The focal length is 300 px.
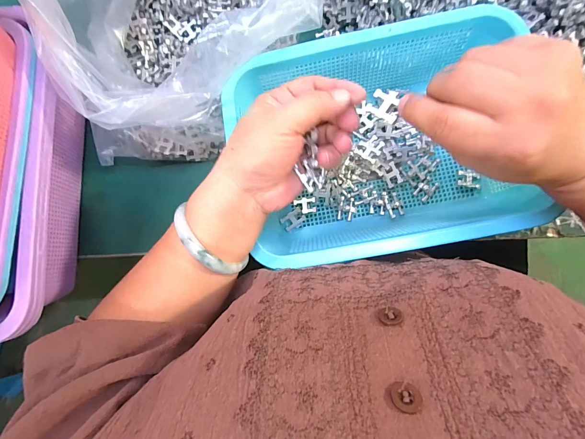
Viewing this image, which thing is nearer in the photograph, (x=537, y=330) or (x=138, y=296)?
(x=537, y=330)

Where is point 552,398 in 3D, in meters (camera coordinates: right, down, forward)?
(0.108, 0.074, 0.125)

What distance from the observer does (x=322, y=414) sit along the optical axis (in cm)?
12.4

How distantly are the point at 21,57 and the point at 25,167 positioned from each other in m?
0.10

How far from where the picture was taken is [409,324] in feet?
0.50

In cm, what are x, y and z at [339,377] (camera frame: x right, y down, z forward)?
(2.1, 7.1, 13.5)

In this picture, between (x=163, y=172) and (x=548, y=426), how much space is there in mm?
370

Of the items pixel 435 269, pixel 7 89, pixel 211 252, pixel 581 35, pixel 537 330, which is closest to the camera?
pixel 537 330

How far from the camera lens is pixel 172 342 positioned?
0.20 m

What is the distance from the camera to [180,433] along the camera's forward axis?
5.09 inches

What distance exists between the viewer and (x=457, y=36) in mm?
272

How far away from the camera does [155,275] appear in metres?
0.22

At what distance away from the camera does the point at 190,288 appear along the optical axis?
0.727 feet

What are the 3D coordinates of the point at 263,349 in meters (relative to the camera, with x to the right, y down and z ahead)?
(-0.014, 0.064, 0.147)

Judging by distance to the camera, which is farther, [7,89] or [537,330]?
[7,89]

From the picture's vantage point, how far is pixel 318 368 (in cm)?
13.7

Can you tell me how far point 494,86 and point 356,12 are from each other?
0.788 feet

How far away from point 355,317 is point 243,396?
0.215ft

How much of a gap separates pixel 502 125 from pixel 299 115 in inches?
4.40

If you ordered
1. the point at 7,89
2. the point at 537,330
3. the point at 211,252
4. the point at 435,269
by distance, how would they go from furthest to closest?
1. the point at 7,89
2. the point at 211,252
3. the point at 435,269
4. the point at 537,330

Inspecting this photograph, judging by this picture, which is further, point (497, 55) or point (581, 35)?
point (581, 35)

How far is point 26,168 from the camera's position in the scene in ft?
0.85

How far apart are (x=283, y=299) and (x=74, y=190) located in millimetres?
295
